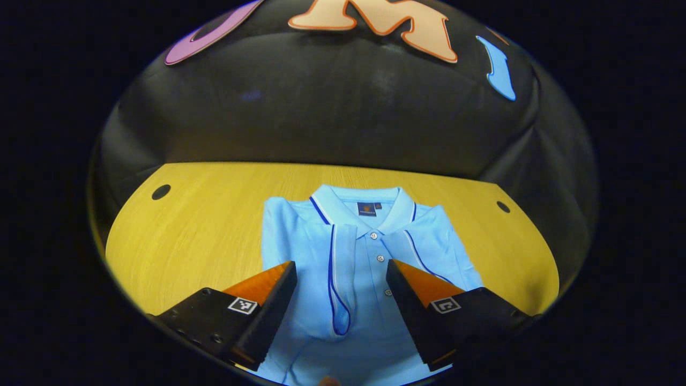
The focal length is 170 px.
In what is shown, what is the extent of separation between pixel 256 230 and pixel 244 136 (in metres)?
0.207

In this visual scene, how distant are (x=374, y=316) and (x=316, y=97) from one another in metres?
0.340

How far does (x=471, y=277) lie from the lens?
14.8cm

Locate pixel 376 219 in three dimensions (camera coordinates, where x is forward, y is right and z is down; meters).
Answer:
(0.231, 0.047, 0.037)

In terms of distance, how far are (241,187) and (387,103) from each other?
300mm

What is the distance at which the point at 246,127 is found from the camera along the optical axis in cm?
25.6

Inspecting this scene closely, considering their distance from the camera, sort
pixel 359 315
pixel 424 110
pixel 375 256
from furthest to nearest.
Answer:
1. pixel 424 110
2. pixel 375 256
3. pixel 359 315

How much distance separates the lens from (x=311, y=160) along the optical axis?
13.00 inches

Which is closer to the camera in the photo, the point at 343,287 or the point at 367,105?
the point at 343,287

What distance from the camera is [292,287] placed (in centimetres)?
12.4

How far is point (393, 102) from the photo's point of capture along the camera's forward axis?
0.811ft

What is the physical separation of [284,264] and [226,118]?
299 mm

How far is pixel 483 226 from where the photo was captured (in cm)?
24.8

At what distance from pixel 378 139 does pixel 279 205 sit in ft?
0.734

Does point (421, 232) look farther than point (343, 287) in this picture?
Yes

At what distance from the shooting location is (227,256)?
0.153 metres

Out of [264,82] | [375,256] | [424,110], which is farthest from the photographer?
[424,110]

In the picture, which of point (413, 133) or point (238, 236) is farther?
point (413, 133)

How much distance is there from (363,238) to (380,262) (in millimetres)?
40

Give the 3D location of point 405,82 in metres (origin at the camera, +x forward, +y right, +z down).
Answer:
(0.218, 0.108, -0.222)

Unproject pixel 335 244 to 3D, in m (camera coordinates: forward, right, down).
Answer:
(0.185, -0.008, 0.062)

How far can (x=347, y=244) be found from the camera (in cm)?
18.7

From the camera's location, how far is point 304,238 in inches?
7.47
